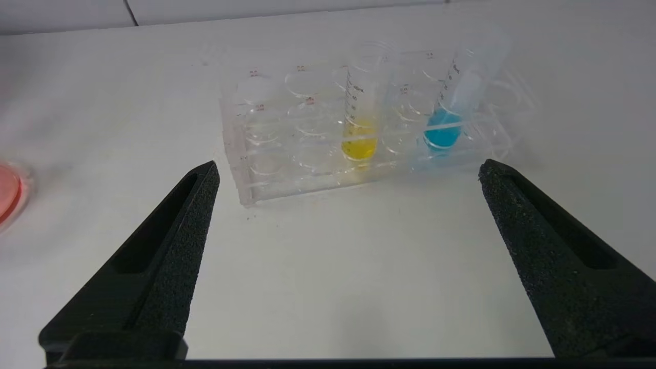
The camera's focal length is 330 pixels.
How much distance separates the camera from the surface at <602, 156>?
approximately 33.4 cm

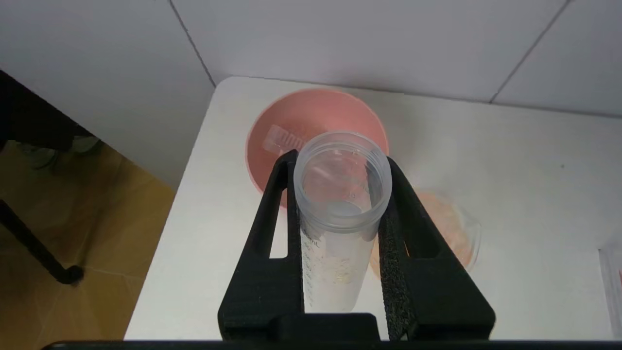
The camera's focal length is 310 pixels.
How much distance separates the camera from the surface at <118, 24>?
approximately 39.3 cm

